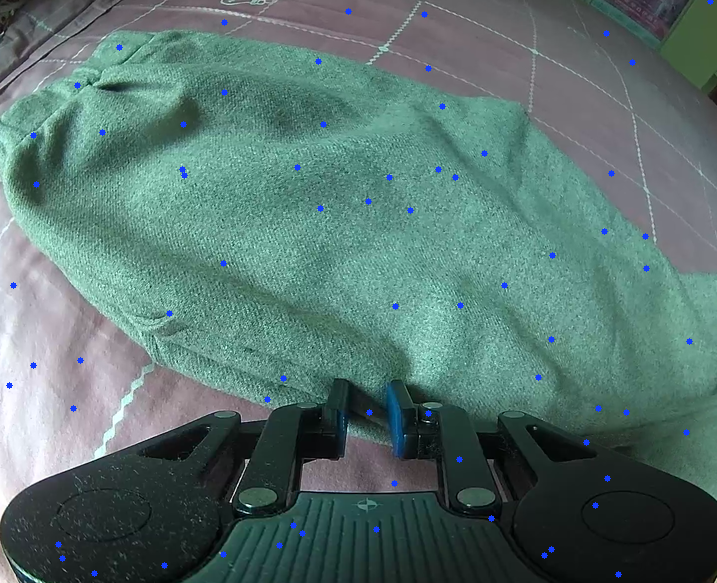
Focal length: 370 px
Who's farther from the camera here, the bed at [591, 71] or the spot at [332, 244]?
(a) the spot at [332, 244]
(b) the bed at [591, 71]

b

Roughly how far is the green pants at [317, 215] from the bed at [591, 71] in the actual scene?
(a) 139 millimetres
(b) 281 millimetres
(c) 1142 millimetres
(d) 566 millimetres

d

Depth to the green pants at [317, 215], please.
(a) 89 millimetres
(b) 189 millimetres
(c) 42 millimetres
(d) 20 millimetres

b

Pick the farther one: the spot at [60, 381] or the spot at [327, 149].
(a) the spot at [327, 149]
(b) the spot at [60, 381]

a

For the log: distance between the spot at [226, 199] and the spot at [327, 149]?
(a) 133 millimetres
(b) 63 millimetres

b

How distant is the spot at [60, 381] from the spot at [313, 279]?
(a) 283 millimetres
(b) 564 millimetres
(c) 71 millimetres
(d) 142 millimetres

d

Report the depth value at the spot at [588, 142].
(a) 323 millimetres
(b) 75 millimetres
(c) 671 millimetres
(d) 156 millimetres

a

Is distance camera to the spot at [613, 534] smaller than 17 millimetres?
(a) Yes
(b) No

b

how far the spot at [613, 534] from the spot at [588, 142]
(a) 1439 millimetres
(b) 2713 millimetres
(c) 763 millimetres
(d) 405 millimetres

d

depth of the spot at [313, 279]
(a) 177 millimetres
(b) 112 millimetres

a

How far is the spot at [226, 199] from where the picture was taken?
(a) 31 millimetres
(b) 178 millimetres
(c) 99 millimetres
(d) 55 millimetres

b

